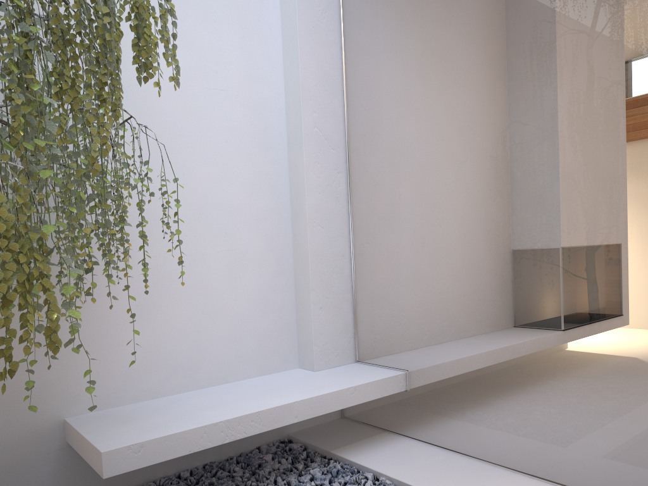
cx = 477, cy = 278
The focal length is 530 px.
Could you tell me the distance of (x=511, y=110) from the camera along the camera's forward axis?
2392 mm

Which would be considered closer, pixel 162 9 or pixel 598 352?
pixel 162 9

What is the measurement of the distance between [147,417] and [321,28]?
2.30m

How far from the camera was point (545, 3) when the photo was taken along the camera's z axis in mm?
2236

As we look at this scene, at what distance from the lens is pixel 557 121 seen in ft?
7.31

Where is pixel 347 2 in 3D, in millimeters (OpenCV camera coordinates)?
(-786, -1652, 3184)

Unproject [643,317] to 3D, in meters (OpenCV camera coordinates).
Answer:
(0.65, 0.15, 2.02)

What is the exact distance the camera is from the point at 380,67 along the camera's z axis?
301 centimetres

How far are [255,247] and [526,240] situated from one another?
1.65 meters

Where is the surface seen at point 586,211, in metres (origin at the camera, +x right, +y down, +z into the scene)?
(0.45, -0.27, 2.16)

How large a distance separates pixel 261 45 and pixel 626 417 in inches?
112

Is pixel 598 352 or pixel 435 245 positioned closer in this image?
pixel 598 352

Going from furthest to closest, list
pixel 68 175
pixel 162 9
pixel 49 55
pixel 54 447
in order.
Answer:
pixel 54 447 > pixel 162 9 > pixel 68 175 > pixel 49 55

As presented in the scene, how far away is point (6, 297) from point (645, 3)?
2074 mm

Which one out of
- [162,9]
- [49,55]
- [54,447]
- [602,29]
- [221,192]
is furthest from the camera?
[221,192]

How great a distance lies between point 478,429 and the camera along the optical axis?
266 centimetres

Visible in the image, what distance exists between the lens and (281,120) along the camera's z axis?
3173 mm

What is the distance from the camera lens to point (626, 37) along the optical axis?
2001 millimetres

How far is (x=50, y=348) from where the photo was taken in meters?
1.35

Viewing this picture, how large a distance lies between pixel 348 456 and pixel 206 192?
1623 mm

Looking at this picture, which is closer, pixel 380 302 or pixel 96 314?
pixel 96 314

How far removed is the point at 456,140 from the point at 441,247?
21.4 inches

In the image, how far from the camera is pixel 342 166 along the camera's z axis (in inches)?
129
